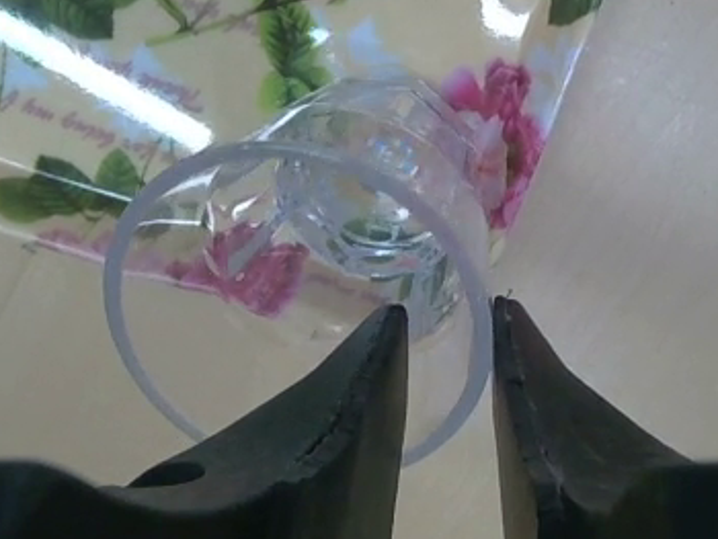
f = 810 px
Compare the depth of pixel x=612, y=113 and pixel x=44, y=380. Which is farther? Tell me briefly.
Pixel x=44, y=380 is farther.
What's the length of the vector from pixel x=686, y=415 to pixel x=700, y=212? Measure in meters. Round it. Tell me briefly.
Approximately 0.06 metres.
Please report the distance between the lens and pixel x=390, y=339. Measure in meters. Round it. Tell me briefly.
Depth: 0.12 metres.
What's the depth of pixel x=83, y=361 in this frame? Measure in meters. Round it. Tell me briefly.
The camera is 0.23 metres from pixel x=83, y=361.
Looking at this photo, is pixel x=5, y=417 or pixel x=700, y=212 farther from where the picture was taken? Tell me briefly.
Farther: pixel x=5, y=417
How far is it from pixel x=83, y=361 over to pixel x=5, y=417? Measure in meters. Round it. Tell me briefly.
The distance is about 0.03 metres.
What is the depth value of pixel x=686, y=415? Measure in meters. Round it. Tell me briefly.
Its depth is about 0.22 metres.
